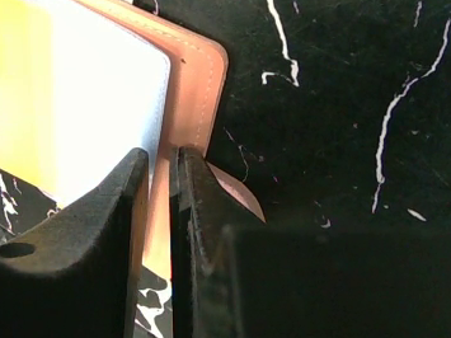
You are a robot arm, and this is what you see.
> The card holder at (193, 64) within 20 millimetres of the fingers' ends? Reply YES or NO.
NO
